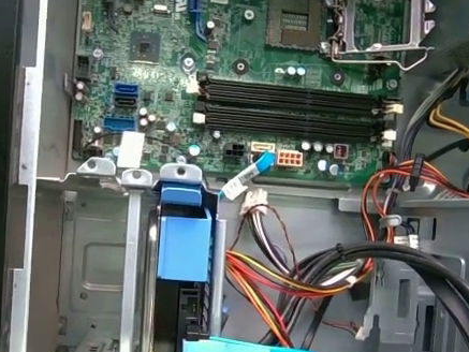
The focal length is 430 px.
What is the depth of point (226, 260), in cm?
27.8
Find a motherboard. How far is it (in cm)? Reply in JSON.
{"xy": [203, 49], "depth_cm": 31.3}
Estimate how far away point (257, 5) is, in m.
0.32
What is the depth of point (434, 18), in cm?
29.9
